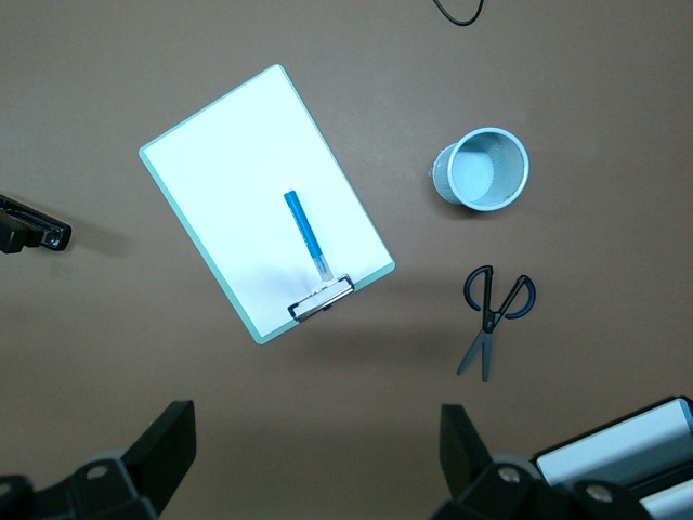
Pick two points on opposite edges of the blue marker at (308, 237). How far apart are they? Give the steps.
True size ≈ 12.8 cm
Edge pixels: (288, 192), (328, 280)
Size in the image = √((328 - 288)² + (280 - 192)²) = 97 px
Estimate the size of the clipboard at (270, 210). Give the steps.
True size ≈ 30.9 cm
Edge pixels: (208, 106), (328, 307)
Size in the image = √((328 - 208)² + (307 - 106)²) = 234 px
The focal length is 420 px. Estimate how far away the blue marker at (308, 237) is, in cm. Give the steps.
Depth = focal length × true size / size in the image = 420 × 12.8 / 97 = 55.4 cm
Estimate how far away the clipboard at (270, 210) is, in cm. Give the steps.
Depth = focal length × true size / size in the image = 420 × 30.9 / 234 = 55.5 cm
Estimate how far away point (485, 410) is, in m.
0.594
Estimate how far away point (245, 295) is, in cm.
57.5
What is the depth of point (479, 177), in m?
0.545
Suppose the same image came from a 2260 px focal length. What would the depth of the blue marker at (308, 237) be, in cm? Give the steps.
Depth = focal length × true size / size in the image = 2260 × 12.8 / 97 = 298.2 cm
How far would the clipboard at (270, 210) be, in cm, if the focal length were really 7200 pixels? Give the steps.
Depth = focal length × true size / size in the image = 7200 × 30.9 / 234 = 950.8 cm
